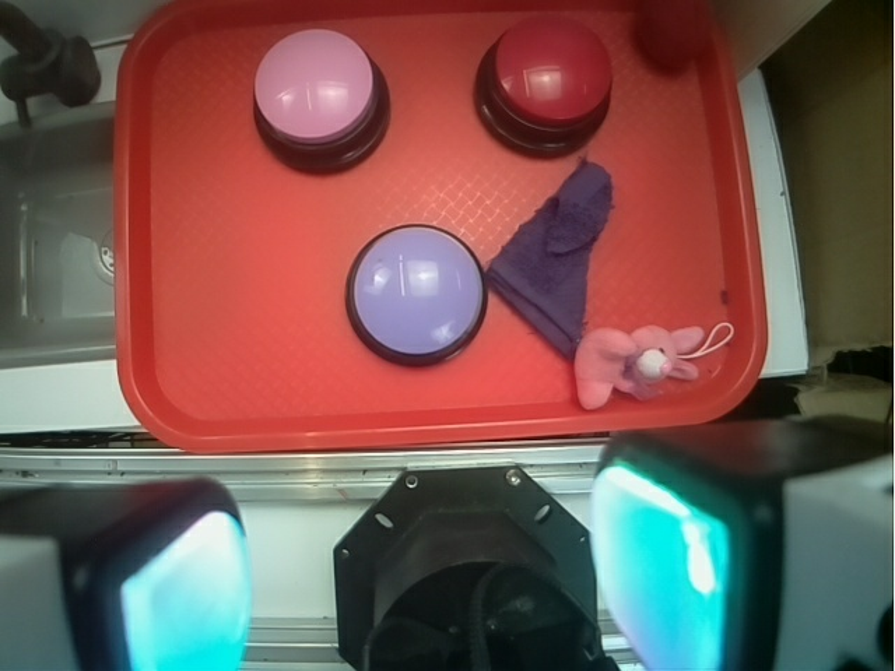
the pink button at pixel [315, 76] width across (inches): 2.8
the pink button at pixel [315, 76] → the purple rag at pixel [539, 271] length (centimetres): 17.9
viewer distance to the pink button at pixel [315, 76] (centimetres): 26.9
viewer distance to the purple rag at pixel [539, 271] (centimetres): 28.2
